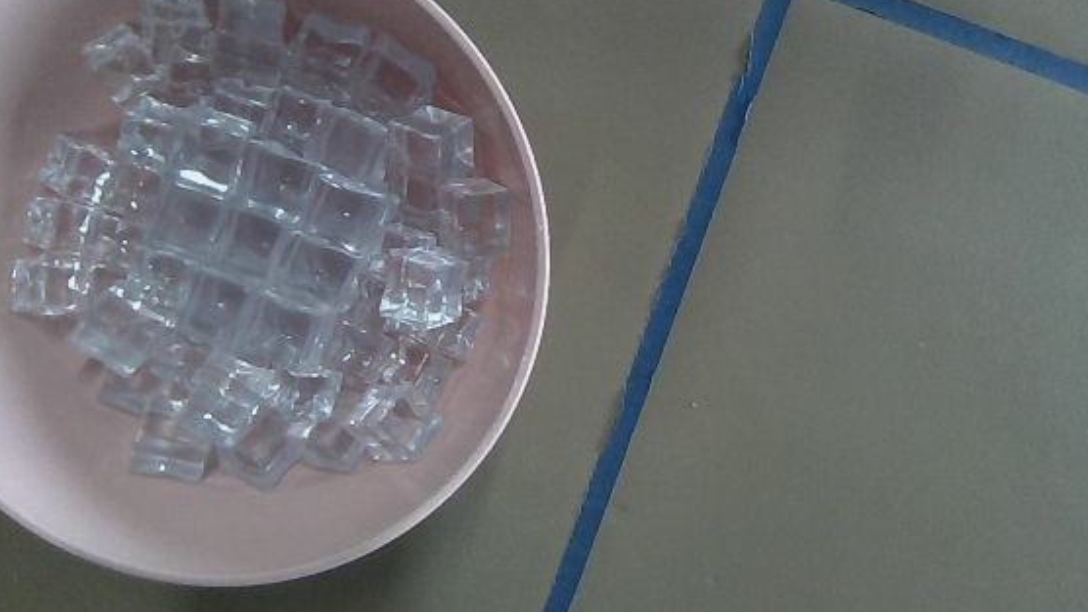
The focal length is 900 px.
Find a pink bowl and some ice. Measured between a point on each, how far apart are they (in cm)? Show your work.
Pink bowl: pixel (49, 446), depth ≈ 30.7 cm
Ice: pixel (120, 61), depth ≈ 30.8 cm
Offset across the image ≈ 13.3 cm
Depth offset = 30.8 - 30.7 = 0.1 cm
Distance = √(offset across the image² + depth offset²) = √(13.3² + 0.1²) = 13.3 cm
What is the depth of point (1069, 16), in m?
0.359
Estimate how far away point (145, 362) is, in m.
0.319
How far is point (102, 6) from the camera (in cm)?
29.3
